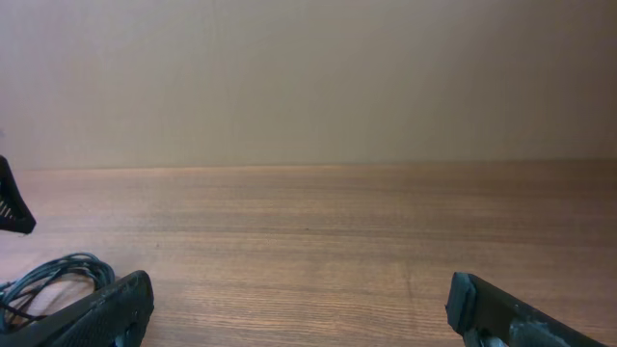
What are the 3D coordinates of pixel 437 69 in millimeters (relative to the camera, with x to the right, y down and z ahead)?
(228, -178, 538)

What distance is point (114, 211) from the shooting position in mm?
518

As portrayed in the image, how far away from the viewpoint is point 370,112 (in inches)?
22.98

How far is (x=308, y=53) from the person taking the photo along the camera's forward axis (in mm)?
547

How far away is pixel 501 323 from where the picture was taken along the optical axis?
73mm

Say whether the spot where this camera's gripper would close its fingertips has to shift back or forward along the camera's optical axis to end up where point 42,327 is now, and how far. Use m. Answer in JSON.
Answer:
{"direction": "back", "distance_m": 0.035}

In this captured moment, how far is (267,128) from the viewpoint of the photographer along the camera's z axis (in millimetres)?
618

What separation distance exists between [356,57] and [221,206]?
34.3 cm

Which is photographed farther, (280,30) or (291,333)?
(280,30)

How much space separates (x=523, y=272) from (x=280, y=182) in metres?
0.383

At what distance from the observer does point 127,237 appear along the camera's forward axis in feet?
1.469

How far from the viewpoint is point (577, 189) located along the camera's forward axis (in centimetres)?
48.5

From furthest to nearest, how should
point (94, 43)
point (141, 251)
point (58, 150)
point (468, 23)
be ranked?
point (58, 150) → point (94, 43) → point (468, 23) → point (141, 251)

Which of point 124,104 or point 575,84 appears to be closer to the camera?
point 575,84

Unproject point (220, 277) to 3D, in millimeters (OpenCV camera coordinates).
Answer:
(-99, 122, 364)

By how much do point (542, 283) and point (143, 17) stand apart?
699 mm

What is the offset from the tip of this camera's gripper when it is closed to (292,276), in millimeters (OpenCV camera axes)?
(-14, 84, 263)

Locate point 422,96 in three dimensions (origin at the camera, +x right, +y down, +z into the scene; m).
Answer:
(0.212, -0.137, 0.562)

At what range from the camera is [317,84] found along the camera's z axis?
570mm

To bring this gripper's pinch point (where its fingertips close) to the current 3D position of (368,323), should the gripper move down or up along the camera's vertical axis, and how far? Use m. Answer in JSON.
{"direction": "down", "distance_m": 0.108}

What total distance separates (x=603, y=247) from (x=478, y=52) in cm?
33.3

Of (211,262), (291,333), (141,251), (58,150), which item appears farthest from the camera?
(58,150)

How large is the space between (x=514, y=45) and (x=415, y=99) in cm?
17.4

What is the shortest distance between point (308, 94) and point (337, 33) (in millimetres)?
117

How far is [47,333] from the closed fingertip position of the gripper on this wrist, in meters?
0.061

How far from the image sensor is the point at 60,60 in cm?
59.8

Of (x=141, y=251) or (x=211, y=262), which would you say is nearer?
(x=211, y=262)
